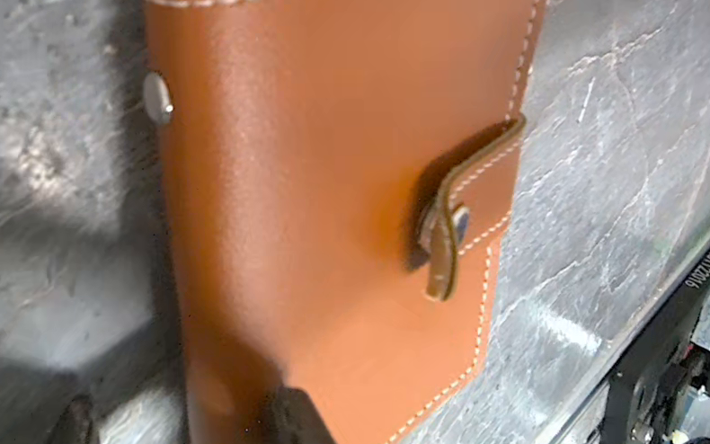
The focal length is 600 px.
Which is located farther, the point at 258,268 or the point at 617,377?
the point at 617,377

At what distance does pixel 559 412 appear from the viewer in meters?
0.291

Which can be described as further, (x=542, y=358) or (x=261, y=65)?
(x=542, y=358)

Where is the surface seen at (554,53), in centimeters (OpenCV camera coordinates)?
(5.2, -4.4, 18.0)

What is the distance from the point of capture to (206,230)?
80 mm

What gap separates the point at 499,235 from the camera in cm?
13.8

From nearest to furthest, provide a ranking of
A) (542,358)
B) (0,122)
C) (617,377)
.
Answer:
1. (0,122)
2. (542,358)
3. (617,377)

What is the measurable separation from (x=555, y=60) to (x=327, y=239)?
113 millimetres

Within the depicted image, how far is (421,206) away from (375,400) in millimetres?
39

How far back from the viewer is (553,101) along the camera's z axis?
0.189 m

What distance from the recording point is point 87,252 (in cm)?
8.4

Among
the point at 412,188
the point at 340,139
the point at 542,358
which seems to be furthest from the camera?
the point at 542,358

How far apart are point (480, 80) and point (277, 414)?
61mm

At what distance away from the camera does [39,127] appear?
2.80 inches

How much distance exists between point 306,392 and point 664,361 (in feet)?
0.940

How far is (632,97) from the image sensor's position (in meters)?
0.236

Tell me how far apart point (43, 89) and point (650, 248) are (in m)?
0.293

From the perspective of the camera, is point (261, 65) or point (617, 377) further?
point (617, 377)

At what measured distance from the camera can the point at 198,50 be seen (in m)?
0.067

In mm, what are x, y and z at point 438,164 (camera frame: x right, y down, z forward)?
(13, -10, 112)

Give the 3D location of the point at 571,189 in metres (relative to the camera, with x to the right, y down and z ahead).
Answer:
(0.065, -0.012, 0.221)

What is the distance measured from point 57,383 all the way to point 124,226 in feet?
0.080

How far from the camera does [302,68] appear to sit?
3.03 inches
